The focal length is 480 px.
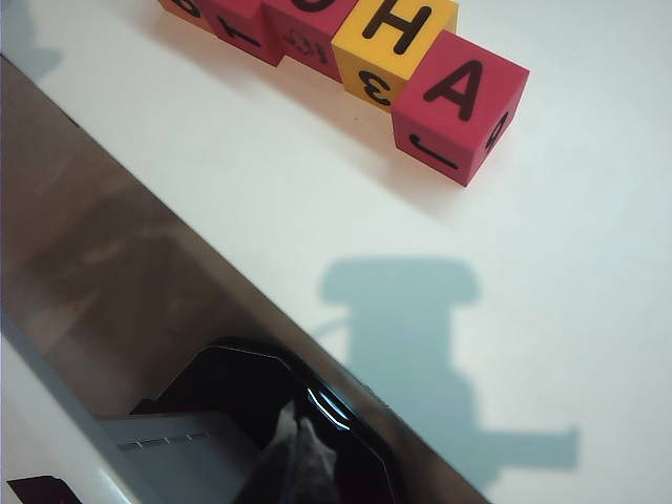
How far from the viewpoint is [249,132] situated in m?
0.314

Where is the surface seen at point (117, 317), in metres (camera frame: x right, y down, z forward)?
(-0.543, 0.162, 1.159)

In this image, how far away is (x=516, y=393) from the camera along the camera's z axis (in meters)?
0.256

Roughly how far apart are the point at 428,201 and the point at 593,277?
99mm

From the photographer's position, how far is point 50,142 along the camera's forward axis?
4.218 ft

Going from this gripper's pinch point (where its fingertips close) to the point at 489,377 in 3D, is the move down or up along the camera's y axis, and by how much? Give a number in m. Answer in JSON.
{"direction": "down", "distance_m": 0.032}

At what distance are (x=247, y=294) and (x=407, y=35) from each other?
36.44 inches

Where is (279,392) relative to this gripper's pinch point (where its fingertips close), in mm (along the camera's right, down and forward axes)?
(-118, 254, 885)

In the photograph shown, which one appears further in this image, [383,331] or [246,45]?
[246,45]

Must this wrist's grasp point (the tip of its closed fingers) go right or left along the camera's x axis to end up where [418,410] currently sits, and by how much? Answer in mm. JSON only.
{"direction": "right", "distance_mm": 51}

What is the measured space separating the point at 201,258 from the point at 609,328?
40.05 inches

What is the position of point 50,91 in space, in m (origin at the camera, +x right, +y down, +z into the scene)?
(-0.211, -0.115, 0.348)

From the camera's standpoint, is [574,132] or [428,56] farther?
[574,132]

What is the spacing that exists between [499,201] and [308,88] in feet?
0.466

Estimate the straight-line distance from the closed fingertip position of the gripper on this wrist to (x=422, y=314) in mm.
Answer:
185

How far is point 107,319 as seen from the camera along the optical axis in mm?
1162

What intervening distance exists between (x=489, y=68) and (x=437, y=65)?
2.6cm

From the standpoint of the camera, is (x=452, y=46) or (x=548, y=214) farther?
(x=548, y=214)

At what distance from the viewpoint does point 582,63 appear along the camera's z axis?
0.940 feet

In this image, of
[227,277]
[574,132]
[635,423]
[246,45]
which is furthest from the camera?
[227,277]

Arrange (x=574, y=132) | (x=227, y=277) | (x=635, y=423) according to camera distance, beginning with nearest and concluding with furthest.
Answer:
(x=635, y=423), (x=574, y=132), (x=227, y=277)

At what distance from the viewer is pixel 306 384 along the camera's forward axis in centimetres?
97.6

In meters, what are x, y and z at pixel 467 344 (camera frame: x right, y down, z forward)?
(0.070, 0.052, 0.265)

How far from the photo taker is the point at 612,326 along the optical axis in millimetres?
255

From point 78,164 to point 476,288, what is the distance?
127.4 cm

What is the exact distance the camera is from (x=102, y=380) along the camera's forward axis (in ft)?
3.718

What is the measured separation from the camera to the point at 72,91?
1.130 feet
